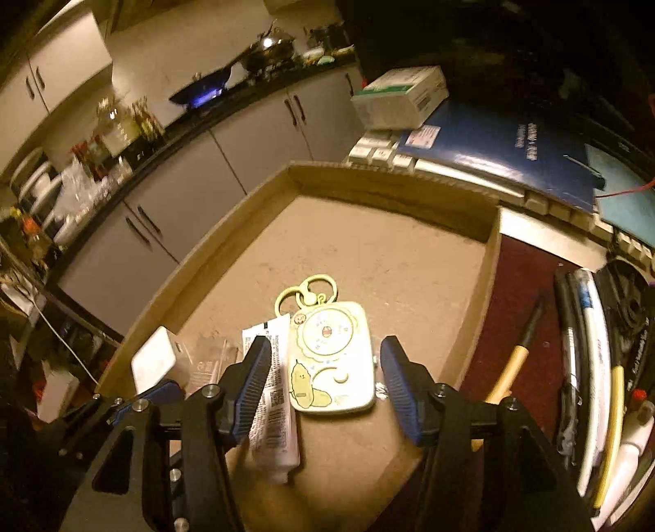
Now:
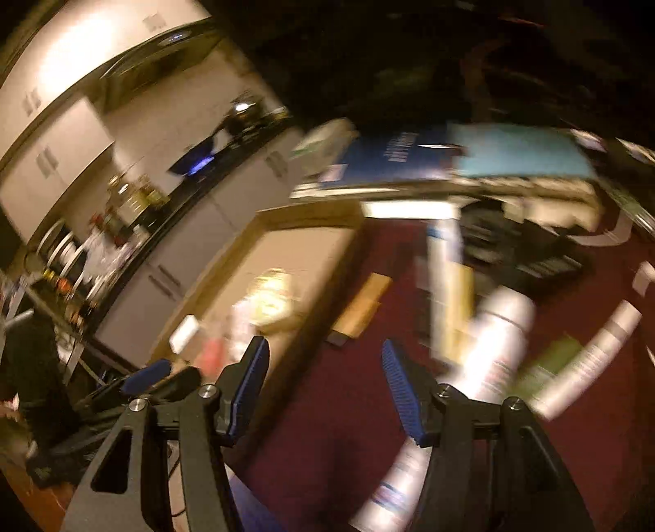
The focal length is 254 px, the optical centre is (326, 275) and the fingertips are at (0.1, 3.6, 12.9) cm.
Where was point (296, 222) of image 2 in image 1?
[345, 193]
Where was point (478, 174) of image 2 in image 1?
[618, 225]
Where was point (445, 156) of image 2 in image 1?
[582, 179]
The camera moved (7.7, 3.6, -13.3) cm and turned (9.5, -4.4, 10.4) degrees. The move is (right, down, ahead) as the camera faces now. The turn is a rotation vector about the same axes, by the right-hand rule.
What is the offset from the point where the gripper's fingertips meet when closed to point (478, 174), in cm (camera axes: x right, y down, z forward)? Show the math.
In image 1: (618, 225)
Lens distortion: too large to triangulate
Depth by eye ≈ 22.0 cm
Right of the camera ≈ 16.2 cm
Down from the camera ≈ -10.8 cm
Offset = (right, down, depth) - fingertips = (16.2, -10.8, 22.0) - (0.1, 3.6, 12.9) = (16.1, -14.4, 9.1) cm
Is that point where the fingertips would close? no
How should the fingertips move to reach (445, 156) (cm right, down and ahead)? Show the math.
In image 1: (582, 179)
Lens distortion: too large to triangulate
Depth by eye ≈ 24.1 cm
Right of the camera ≈ 13.4 cm
Down from the camera ≈ -13.5 cm
Offset = (right, down, depth) - fingertips = (13.4, -13.5, 24.1) - (0.1, 3.6, 12.9) = (13.3, -17.1, 11.2) cm
Is that point where the fingertips would close? no
